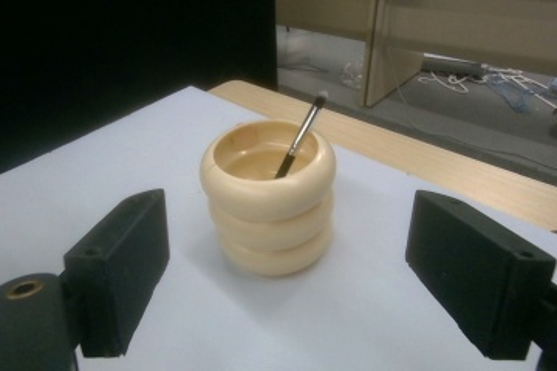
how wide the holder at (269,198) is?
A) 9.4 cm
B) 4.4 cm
A)
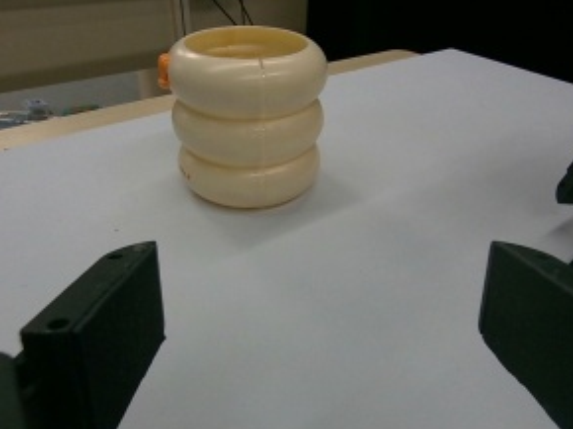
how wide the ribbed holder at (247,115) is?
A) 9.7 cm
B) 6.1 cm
A)
